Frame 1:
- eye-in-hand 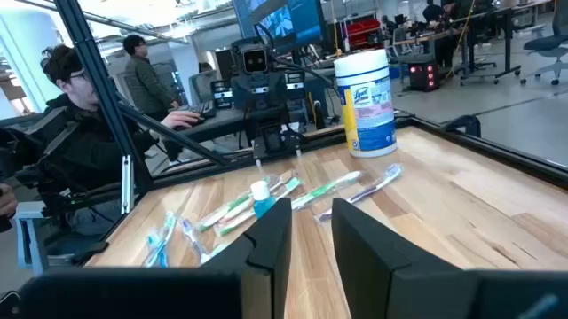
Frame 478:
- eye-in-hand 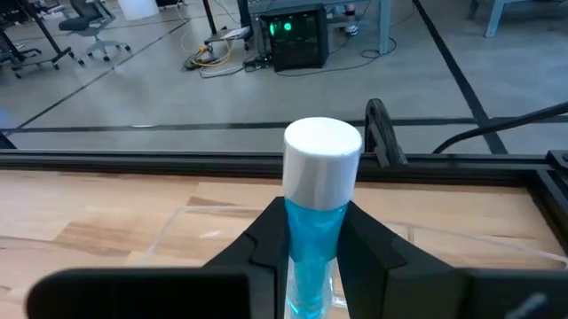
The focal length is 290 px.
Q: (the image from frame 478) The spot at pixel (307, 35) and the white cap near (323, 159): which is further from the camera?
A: Of the spot at pixel (307, 35) and the white cap near (323, 159), the camera is farther from the spot at pixel (307, 35).
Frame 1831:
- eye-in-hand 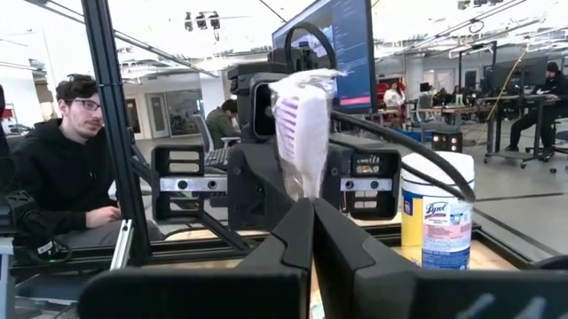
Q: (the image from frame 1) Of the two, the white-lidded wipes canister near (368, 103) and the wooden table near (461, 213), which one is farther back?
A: Between the wooden table near (461, 213) and the white-lidded wipes canister near (368, 103), the one that lies farther from the camera is the white-lidded wipes canister.
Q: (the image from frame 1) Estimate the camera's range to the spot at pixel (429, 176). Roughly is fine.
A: The spot at pixel (429, 176) lies at roughly 49 cm from the camera.
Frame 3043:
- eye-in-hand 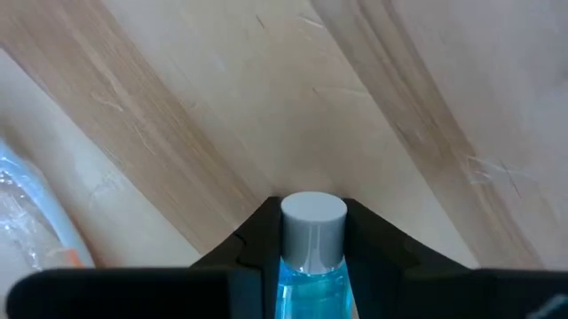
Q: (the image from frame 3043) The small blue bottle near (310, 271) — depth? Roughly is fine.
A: In camera coordinates, the small blue bottle near (310, 271) has a depth of 9 cm.
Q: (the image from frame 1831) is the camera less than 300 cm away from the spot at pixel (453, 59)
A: No
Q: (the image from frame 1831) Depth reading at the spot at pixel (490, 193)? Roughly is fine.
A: Looking through the camera, the spot at pixel (490, 193) is about 320 cm away.
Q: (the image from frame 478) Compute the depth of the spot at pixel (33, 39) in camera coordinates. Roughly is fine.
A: The spot at pixel (33, 39) appears at a camera distance of 456 cm.
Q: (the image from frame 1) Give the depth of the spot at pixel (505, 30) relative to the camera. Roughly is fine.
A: Seen from the camera, the spot at pixel (505, 30) lies at a depth of 411 cm.
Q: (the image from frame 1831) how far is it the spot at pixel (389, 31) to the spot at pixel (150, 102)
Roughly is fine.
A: Measured point to point, the spot at pixel (389, 31) and the spot at pixel (150, 102) are 440 cm apart.
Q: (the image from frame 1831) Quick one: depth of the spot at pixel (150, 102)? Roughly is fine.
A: From the lens, the spot at pixel (150, 102) is about 500 cm away.
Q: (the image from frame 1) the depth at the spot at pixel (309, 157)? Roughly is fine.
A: The spot at pixel (309, 157) has a depth from the camera of 72 cm.
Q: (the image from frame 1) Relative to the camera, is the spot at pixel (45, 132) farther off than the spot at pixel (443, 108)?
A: No
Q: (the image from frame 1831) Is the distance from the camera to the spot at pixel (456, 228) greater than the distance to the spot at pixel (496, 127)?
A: No
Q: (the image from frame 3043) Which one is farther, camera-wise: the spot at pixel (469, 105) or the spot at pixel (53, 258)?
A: Given the spot at pixel (469, 105) and the spot at pixel (53, 258), the farther one from the lens is the spot at pixel (53, 258).
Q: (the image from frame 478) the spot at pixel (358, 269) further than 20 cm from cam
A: No
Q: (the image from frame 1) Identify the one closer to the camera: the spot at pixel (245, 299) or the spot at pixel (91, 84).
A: Comparing the spot at pixel (245, 299) with the spot at pixel (91, 84), the nearer to the camera is the spot at pixel (245, 299).
